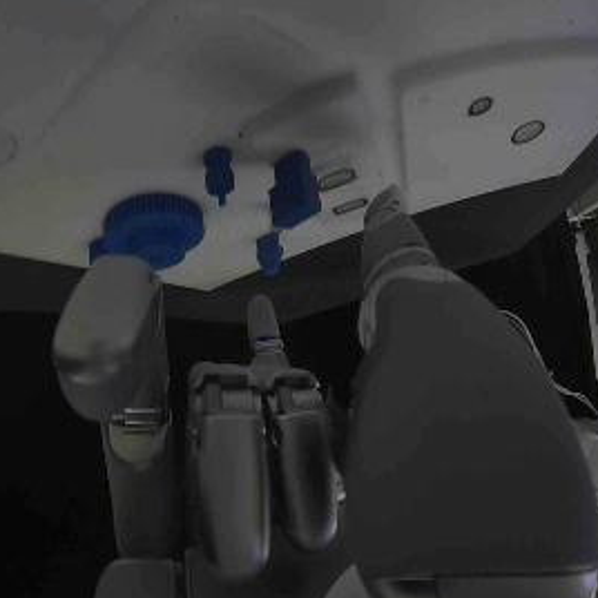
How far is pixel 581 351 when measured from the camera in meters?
0.978

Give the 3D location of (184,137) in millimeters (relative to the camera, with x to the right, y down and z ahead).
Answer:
(-52, -58, 124)

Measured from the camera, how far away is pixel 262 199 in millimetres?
192

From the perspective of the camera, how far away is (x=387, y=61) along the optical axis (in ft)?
0.344

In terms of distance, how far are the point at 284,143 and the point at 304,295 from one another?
14.86 inches

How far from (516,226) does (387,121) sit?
0.352 meters

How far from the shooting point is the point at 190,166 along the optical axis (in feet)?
0.470

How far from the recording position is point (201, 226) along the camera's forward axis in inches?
7.14

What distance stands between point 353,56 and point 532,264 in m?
1.516

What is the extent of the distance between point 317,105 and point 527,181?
23.4 centimetres

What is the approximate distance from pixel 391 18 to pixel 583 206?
173.8 cm

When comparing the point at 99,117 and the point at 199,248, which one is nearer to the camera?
the point at 99,117

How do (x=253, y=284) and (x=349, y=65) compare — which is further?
(x=253, y=284)

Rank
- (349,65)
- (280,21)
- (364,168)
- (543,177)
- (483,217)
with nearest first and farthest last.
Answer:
(280,21) < (349,65) < (364,168) < (543,177) < (483,217)

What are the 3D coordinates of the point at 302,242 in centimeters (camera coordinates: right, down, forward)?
(0.3, -4.2, 27.5)

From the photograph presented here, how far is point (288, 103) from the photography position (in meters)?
0.119

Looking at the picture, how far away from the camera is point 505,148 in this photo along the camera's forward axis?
0.508ft

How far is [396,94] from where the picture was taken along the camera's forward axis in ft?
0.389

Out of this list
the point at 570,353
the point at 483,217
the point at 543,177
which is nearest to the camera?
the point at 543,177

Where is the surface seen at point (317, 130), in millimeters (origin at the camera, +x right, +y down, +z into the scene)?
(7, -61, 128)

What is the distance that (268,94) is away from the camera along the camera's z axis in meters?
0.114

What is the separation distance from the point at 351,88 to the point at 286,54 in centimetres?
2.9

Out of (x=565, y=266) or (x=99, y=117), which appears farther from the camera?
(x=565, y=266)
